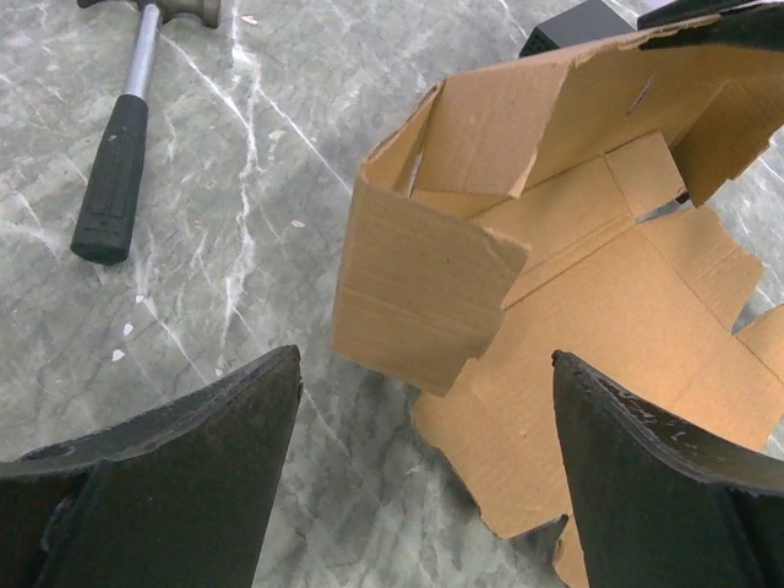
the cardboard at <504, 263> L/R: right
camera range to the cardboard at <504, 263>: 14.3 centimeters
